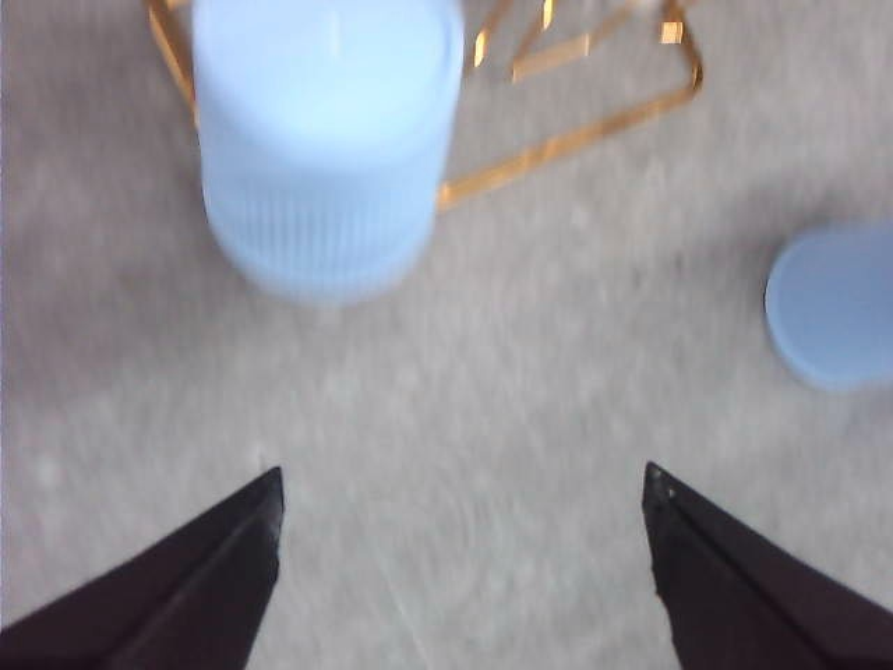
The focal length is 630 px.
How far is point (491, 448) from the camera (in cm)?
29.2
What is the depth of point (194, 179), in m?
0.272
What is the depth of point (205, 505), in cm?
26.5
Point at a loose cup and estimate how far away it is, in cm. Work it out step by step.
Pixel: (833, 309)
Edge pixels: (828, 226), (828, 388)
Span in the image = 388 - 226 = 162 px
Physical span ~ 8.3 cm
Depth = focal length * physical span / span in the image = 630 * 8.3 / 162 = 32.3 cm
